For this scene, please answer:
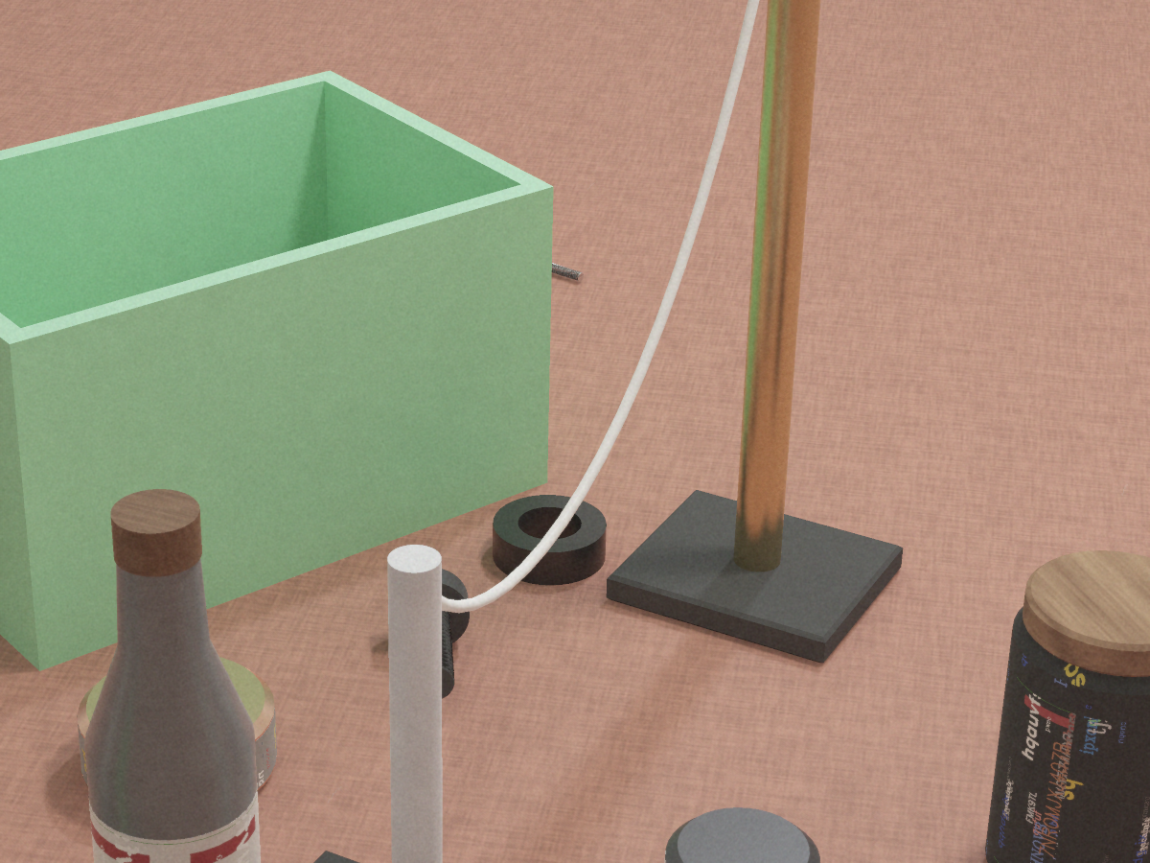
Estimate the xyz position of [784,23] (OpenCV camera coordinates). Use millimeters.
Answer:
(92, -179, 1121)

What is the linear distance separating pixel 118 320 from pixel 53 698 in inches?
7.00

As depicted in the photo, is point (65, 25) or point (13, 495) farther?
point (65, 25)

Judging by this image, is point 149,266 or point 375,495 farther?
point 149,266

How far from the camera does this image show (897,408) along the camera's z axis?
1.442 m

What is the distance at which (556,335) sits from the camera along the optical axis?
151.3 centimetres

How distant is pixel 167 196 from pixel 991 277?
1.749 ft

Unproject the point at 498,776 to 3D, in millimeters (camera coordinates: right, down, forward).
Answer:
(-34, 152, 1127)

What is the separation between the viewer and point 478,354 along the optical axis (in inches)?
50.75

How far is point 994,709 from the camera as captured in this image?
1.181m

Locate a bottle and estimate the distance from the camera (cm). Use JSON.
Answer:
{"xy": [168, 706], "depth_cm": 88.1}

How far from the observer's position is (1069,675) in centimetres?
99.4

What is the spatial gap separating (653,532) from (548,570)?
0.061 meters

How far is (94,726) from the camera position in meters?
0.898

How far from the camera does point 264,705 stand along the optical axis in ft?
3.642

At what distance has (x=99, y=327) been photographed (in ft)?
3.727

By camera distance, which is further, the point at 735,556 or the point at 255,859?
the point at 735,556

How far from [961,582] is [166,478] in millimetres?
397
